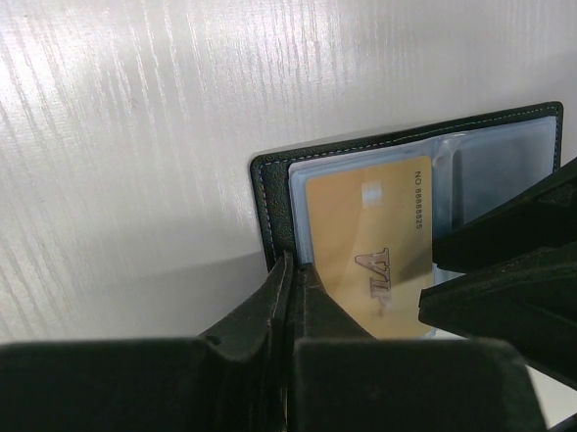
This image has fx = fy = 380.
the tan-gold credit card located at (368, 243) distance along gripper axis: 1.2 cm.
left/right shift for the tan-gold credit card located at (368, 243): 2.8 cm right.
